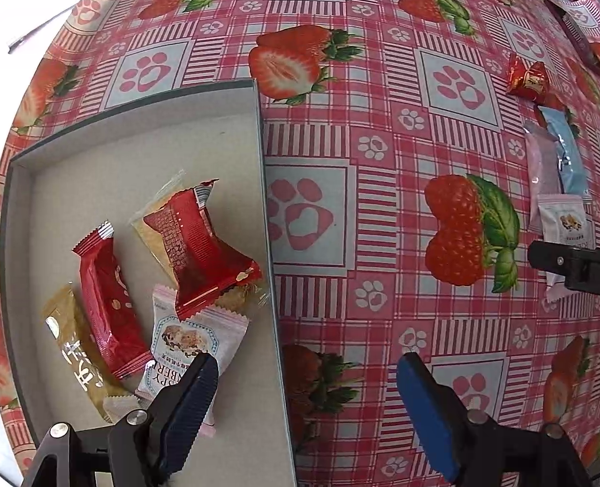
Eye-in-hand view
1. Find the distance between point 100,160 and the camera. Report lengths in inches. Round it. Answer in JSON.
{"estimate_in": 7}
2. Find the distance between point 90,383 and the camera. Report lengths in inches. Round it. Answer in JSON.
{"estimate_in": 6}
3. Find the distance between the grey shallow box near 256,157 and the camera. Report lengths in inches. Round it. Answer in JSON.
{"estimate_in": 7}
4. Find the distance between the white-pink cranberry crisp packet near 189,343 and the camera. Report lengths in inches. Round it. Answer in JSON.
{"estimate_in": 6}
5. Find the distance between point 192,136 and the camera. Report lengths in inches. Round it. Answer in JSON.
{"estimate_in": 7}
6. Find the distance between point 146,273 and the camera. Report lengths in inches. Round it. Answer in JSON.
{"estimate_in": 7}
